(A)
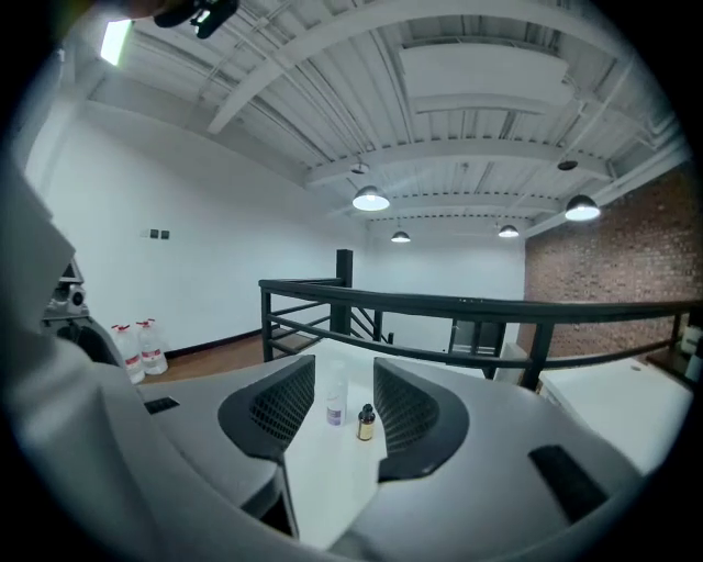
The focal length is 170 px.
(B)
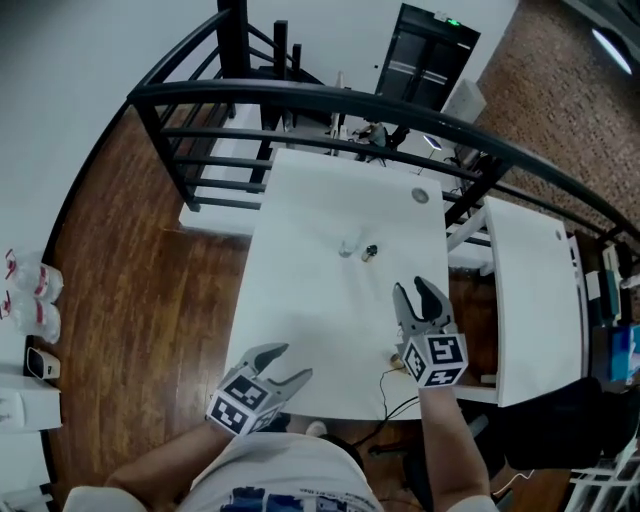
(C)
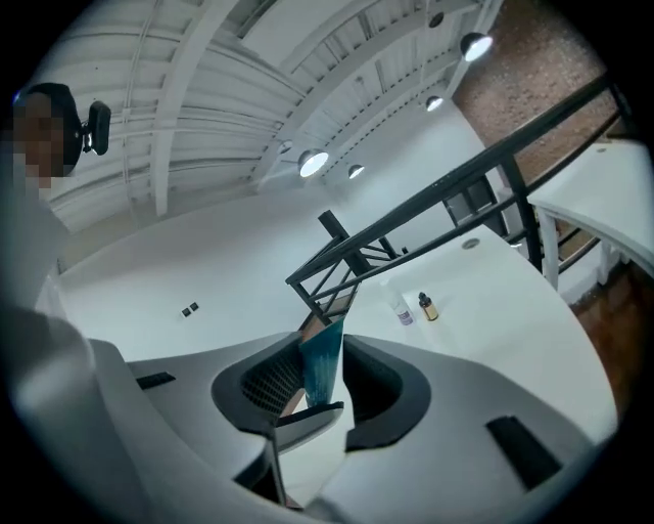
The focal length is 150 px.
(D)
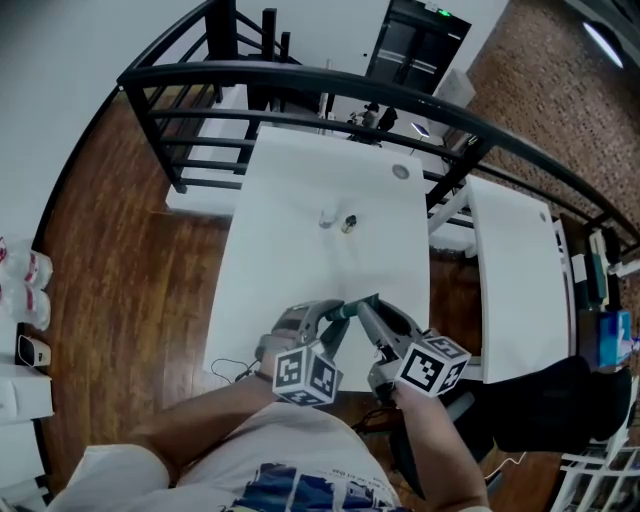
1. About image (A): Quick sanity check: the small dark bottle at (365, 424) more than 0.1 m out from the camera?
yes
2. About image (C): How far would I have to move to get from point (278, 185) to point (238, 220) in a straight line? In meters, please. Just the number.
1.64
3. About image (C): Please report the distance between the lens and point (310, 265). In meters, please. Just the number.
0.99
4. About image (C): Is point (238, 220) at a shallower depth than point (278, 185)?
yes
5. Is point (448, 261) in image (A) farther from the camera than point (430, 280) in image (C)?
yes
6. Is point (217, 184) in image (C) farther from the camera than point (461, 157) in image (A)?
yes
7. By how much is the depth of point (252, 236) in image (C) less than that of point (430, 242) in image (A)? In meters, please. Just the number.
2.54
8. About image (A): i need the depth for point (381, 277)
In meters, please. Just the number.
5.79
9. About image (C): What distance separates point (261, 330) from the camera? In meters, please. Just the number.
2.03
